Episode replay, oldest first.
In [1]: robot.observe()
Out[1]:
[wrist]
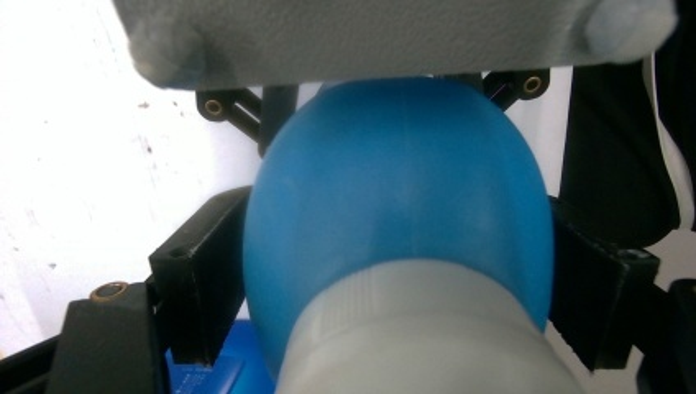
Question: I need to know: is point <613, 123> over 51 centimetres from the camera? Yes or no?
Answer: no

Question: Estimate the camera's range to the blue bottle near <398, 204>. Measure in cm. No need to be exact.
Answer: 6 centimetres

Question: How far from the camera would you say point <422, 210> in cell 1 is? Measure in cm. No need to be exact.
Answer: 6 centimetres

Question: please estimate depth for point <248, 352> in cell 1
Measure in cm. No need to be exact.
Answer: 27 centimetres

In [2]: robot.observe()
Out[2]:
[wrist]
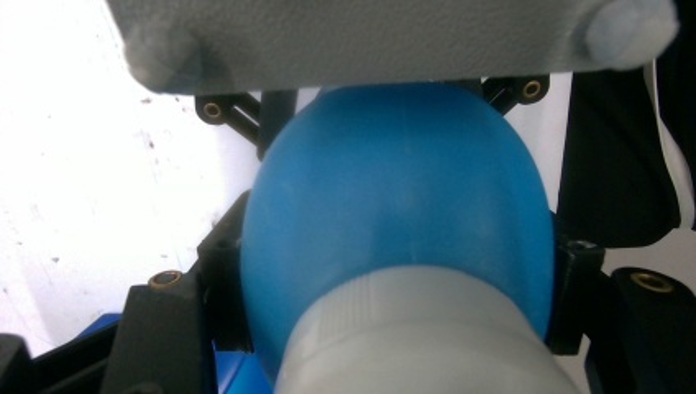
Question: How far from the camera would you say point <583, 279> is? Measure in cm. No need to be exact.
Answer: 8 centimetres

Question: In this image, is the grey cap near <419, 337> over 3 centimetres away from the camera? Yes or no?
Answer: yes

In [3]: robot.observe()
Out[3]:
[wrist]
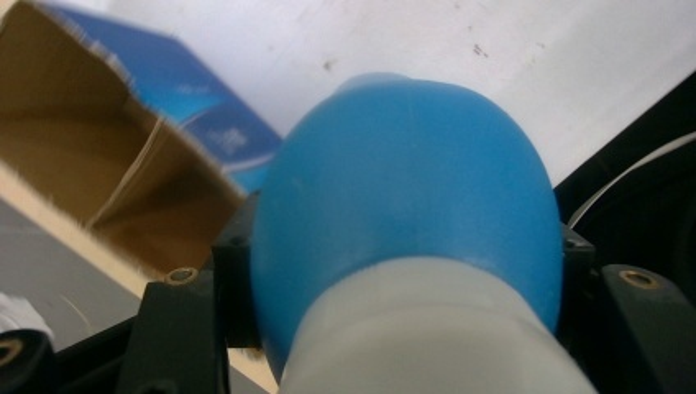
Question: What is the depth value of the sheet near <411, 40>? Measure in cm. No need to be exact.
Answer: 34 centimetres

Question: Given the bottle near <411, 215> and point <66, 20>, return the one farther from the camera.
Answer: point <66, 20>

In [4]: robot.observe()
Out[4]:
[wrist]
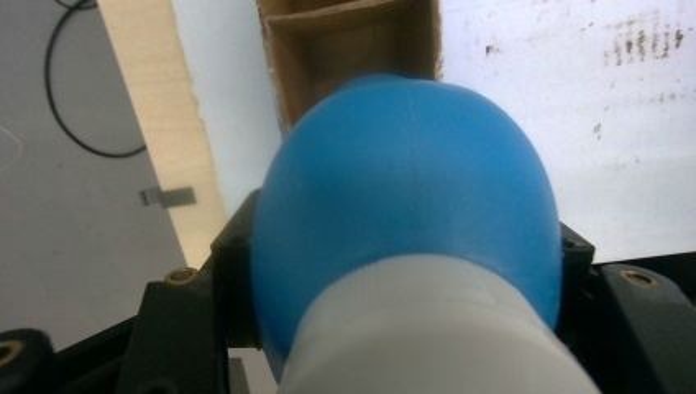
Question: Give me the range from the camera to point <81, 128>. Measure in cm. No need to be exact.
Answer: 105 centimetres

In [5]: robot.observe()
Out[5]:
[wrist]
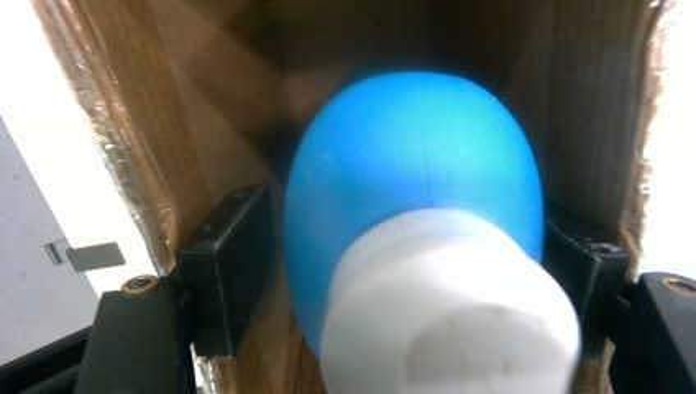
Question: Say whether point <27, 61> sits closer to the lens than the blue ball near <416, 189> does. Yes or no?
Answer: no

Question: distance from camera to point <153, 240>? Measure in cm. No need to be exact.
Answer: 6 centimetres

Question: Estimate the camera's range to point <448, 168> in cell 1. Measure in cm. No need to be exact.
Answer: 7 centimetres

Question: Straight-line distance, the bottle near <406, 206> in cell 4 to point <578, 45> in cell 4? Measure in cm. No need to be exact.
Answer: 38 centimetres

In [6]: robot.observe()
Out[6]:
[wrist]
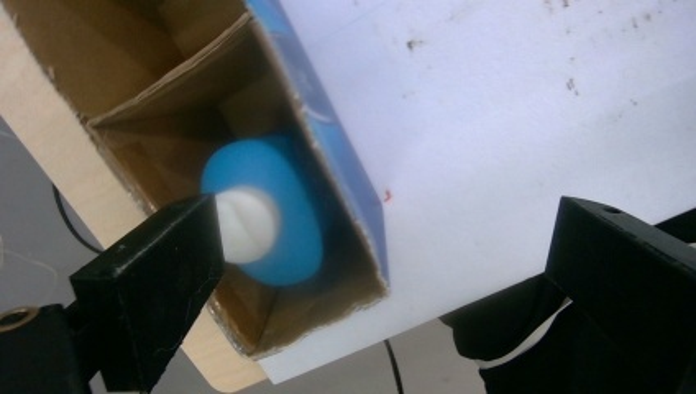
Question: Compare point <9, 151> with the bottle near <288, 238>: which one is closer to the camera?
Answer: the bottle near <288, 238>

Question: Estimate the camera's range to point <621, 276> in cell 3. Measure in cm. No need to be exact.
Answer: 7 centimetres

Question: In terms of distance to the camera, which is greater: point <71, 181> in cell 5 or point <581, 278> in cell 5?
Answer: point <71, 181> in cell 5

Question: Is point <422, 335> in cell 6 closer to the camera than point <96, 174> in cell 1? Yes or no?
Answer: no

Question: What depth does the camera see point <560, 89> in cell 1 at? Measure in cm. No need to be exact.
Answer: 23 centimetres

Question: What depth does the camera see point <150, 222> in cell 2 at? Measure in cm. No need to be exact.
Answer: 29 centimetres

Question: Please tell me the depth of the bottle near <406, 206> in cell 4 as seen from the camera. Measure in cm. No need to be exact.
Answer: 7 centimetres

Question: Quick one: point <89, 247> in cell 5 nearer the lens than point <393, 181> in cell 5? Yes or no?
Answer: no

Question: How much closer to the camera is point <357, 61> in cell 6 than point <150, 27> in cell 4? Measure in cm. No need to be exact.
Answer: 6 centimetres

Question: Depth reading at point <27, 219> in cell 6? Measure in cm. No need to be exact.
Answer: 108 centimetres

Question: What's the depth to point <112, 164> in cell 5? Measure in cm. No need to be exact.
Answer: 7 centimetres

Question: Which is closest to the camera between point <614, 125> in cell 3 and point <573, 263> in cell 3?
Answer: point <573, 263> in cell 3

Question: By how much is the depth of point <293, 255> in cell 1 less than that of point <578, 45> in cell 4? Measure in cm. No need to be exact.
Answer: 28 centimetres

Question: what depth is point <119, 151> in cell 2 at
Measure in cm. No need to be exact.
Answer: 27 centimetres

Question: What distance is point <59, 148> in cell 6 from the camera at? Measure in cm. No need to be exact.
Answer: 36 centimetres

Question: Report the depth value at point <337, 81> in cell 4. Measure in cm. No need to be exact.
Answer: 36 centimetres

